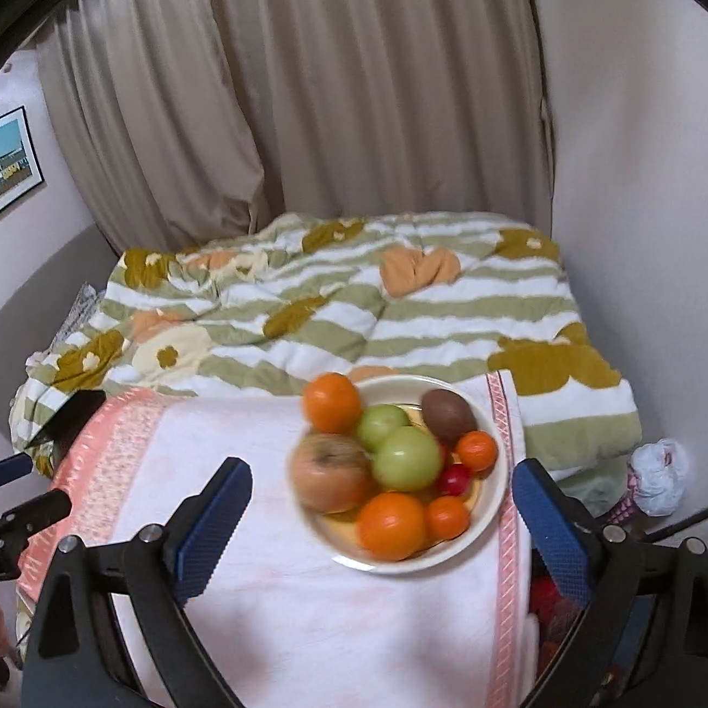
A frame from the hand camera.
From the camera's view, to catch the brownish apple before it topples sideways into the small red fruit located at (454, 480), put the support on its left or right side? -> right
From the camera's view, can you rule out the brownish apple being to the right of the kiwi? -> yes
